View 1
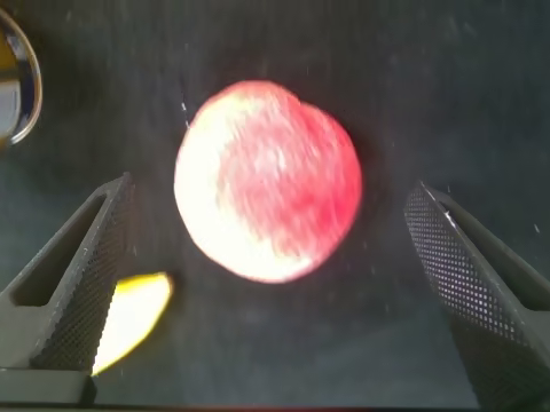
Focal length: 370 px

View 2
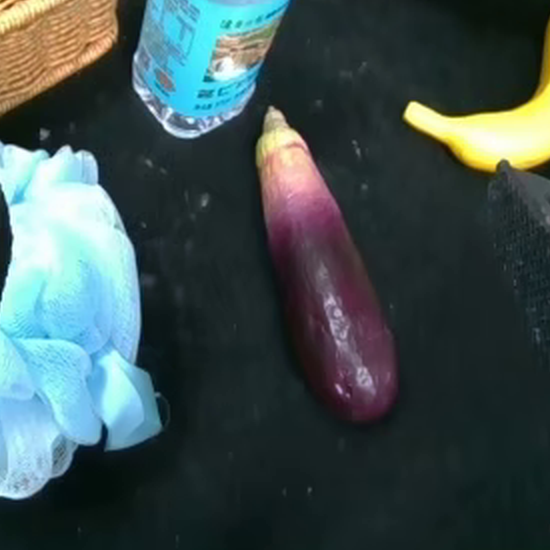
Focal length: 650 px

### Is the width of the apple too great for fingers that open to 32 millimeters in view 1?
Yes

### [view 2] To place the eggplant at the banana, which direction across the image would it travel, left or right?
Right

